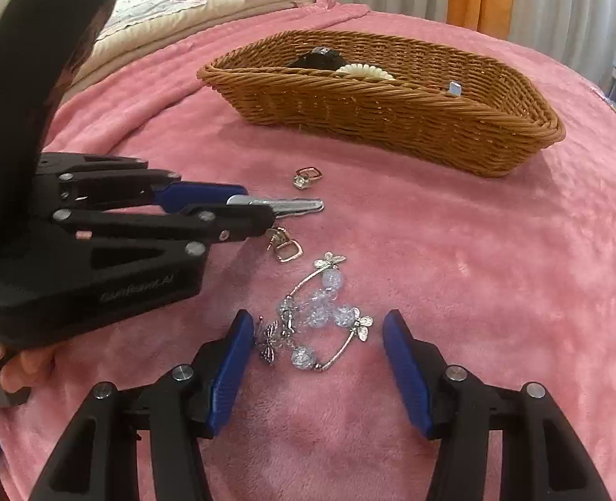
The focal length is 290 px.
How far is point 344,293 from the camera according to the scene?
0.129 metres

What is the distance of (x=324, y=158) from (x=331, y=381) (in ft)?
0.483

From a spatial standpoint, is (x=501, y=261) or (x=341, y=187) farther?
(x=341, y=187)

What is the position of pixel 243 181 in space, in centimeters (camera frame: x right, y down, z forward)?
(-4.3, -4.6, 18.6)

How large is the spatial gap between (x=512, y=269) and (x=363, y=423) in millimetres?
112

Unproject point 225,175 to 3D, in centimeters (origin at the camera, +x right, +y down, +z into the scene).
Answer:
(-5.8, -5.2, 19.2)

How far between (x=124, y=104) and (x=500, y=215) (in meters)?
0.456

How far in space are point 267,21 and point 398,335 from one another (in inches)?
34.00

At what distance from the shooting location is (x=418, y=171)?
0.183 meters

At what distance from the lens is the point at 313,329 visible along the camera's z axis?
0.120 m

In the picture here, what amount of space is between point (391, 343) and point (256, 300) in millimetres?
64

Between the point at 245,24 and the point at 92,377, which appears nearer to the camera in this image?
the point at 92,377

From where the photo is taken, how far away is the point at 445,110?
0.463ft

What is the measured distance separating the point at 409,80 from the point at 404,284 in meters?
0.256

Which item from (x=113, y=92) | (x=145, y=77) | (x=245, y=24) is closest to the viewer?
(x=113, y=92)

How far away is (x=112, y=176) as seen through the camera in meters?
0.114

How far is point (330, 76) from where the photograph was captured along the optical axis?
0.520 ft

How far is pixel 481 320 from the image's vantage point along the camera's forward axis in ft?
0.371

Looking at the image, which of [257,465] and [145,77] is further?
[145,77]

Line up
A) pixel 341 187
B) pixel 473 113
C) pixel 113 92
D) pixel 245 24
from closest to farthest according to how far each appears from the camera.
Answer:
pixel 473 113 < pixel 341 187 < pixel 113 92 < pixel 245 24

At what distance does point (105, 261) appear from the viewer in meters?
0.071

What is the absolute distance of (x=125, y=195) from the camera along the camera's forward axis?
12.2 centimetres

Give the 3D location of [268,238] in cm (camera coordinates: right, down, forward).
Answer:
(-2.1, -0.7, 15.4)
